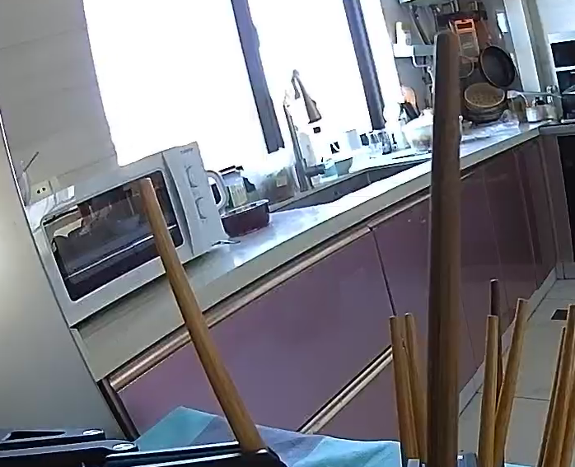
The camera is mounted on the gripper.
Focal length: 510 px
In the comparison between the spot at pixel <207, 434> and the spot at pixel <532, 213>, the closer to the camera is the spot at pixel <207, 434>.
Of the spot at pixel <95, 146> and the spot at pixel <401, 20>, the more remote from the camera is the spot at pixel <401, 20>.
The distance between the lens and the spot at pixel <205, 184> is 4 feet.
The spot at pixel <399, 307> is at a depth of 4 feet.
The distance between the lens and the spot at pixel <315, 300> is 3 feet.
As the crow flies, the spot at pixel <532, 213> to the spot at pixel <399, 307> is 4 feet.
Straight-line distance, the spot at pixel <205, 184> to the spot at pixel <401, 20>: 5 feet.
